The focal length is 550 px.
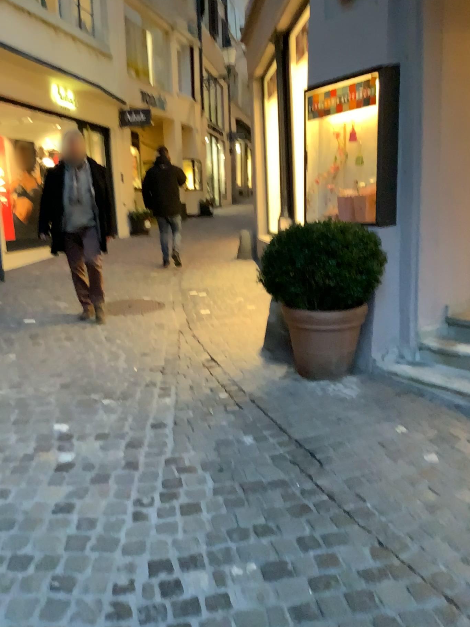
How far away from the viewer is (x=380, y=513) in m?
2.14

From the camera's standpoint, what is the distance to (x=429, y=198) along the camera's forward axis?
361 cm

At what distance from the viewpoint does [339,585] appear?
1745 mm

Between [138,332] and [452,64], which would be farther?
[138,332]

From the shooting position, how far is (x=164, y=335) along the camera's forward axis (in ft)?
15.3

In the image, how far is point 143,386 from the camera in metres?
3.51

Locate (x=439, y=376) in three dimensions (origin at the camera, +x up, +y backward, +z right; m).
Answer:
(-0.39, -3.37, 1.25)

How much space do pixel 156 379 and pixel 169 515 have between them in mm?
1580

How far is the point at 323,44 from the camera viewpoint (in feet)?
12.3

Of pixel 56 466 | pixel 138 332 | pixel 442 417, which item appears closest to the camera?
pixel 56 466

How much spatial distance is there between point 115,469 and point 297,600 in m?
1.10

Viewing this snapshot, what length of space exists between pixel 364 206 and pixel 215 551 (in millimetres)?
2551

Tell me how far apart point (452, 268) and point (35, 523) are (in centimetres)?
299

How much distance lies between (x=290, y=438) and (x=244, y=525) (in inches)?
30.5

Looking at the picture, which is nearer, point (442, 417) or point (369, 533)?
point (369, 533)

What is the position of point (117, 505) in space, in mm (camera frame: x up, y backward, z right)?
(-768, -2195, -470)

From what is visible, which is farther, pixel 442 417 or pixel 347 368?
pixel 347 368

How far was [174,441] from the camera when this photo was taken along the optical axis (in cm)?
276

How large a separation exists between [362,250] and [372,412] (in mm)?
962

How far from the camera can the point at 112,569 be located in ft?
6.01

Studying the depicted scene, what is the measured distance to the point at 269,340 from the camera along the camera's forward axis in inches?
168

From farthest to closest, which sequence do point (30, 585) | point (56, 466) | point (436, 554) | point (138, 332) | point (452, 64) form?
point (138, 332) → point (452, 64) → point (56, 466) → point (436, 554) → point (30, 585)

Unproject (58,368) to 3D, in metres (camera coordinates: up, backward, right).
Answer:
(-0.39, -3.85, -1.24)
